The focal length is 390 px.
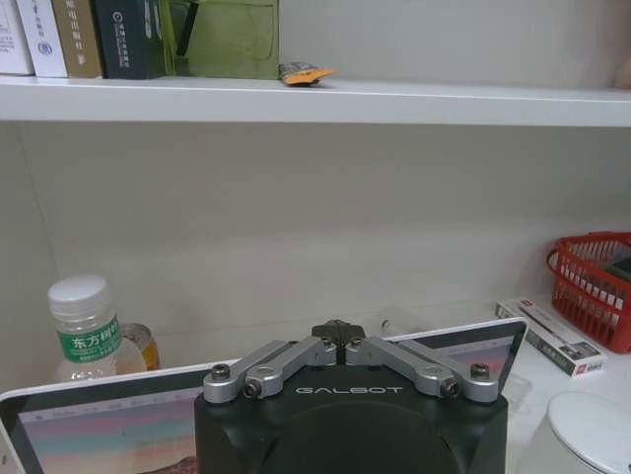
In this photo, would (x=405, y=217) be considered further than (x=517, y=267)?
No

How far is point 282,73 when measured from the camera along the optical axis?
12.01 inches

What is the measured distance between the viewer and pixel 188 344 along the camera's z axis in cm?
53.6

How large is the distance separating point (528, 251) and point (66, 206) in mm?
679

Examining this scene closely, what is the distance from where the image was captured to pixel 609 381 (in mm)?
508

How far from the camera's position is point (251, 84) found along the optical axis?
265mm

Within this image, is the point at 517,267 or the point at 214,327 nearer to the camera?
the point at 214,327

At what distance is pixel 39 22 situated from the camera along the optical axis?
0.225 metres

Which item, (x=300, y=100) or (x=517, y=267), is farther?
(x=517, y=267)

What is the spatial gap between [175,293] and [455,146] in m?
0.433

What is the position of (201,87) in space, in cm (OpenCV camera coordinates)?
(-6.5, -8.8, 22.0)

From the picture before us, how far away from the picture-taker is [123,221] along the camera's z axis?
0.471 meters

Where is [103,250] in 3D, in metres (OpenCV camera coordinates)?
(-0.266, 0.009, 0.480)

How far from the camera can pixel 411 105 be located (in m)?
0.241

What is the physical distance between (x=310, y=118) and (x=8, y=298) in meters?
0.349

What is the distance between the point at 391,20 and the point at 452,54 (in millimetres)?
91

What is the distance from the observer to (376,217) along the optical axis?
0.551 m
